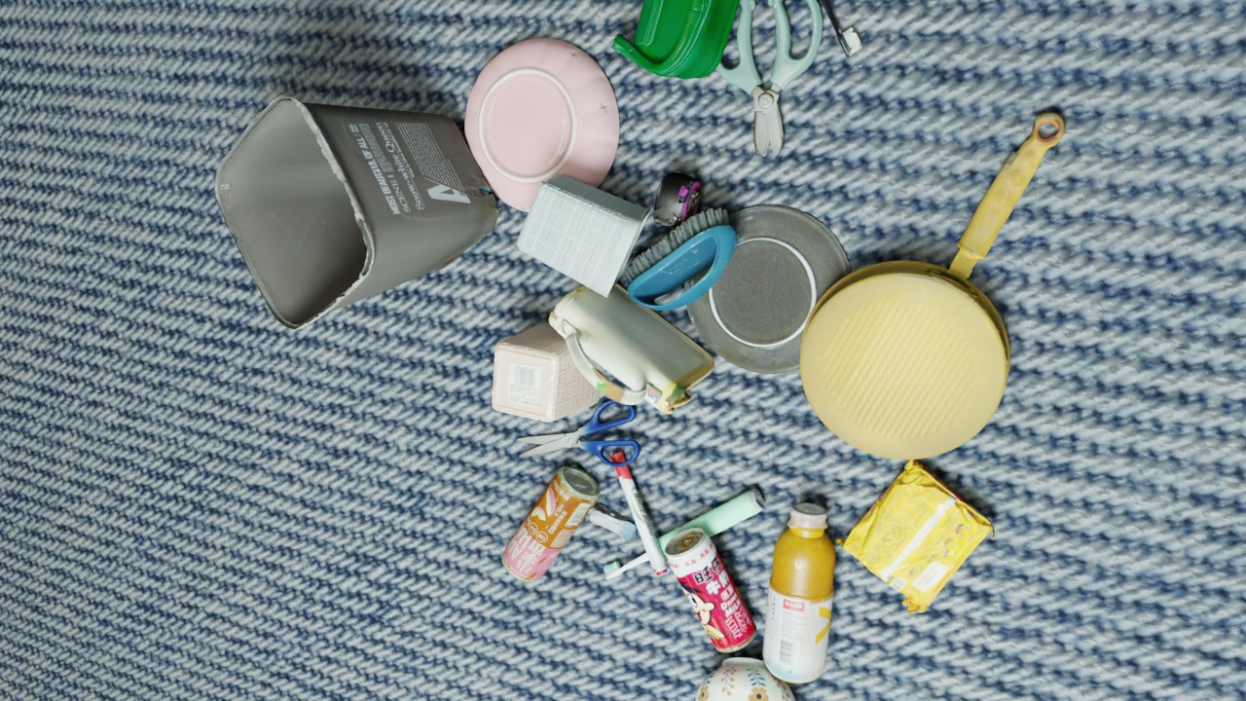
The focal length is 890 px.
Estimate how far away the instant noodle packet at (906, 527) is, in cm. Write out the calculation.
Opposite edges: (953, 491), (878, 576)
True size across the line of sight ≈ 11.5 cm
Size in the image = sqrt((953 - 878)^2 + (576 - 491)^2) = 113 px
Depth = focal length * true size / size in the image = 890 * 11.5 / 113 = 90.6 cm
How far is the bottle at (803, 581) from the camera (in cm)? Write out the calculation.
Opposite edges: (811, 503), (790, 683)
True size across the line of sight ≈ 19.3 cm
Size in the image = sqrt((811 - 790)^2 + (683 - 503)^2) = 181 px
Depth = focal length * true size / size in the image = 890 * 19.3 / 181 = 94.9 cm
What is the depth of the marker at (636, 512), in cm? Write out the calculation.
Opposite edges: (613, 452), (658, 575)
True size across the line of sight ≈ 15.0 cm
Size in the image = sqrt((658 - 613)^2 + (575 - 452)^2) = 131 px
Depth = focal length * true size / size in the image = 890 * 15.0 / 131 = 101.9 cm
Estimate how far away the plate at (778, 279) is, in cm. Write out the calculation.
Opposite edges: (805, 212), (730, 361)
True size across the line of sight ≈ 17.4 cm
Size in the image = sqrt((805 - 730)^2 + (361 - 212)^2) = 167 px
Depth = focal length * true size / size in the image = 890 * 17.4 / 167 = 92.7 cm
